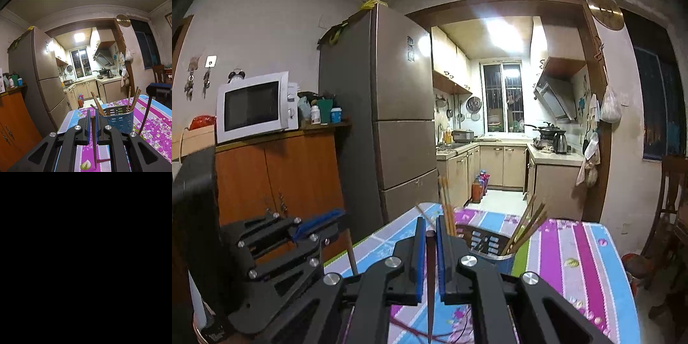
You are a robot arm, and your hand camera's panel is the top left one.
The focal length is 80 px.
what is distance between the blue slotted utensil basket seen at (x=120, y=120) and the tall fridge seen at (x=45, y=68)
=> My estimate is 94.3 cm.
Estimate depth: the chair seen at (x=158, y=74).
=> Somewhere near 134.1 cm.
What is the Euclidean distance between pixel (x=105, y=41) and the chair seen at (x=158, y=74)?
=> Best guess: 149.6 cm.
